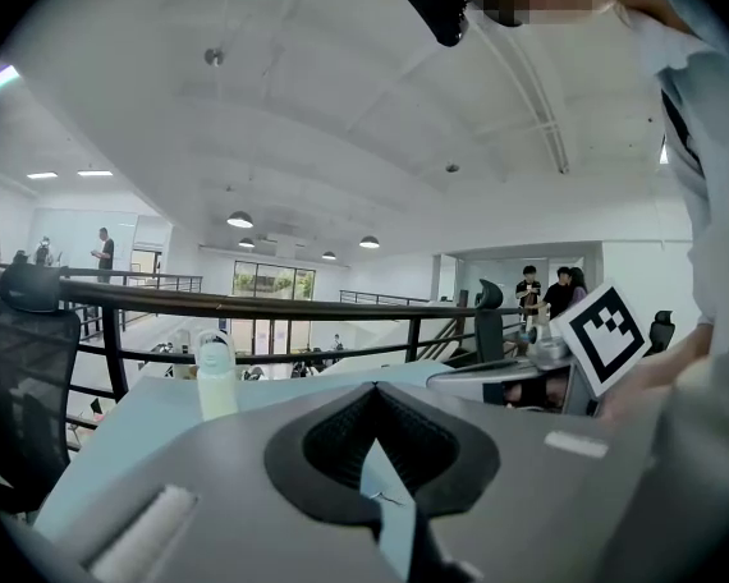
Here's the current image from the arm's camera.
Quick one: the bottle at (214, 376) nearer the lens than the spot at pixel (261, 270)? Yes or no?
yes
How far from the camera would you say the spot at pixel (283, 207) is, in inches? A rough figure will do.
Estimated at 193 inches.
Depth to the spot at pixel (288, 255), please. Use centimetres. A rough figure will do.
Depth: 594 centimetres.
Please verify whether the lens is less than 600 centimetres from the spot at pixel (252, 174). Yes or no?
yes
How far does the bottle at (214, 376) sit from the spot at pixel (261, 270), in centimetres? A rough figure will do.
Close to 638 centimetres.
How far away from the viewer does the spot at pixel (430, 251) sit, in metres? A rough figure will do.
I'd estimate 4.57 metres.
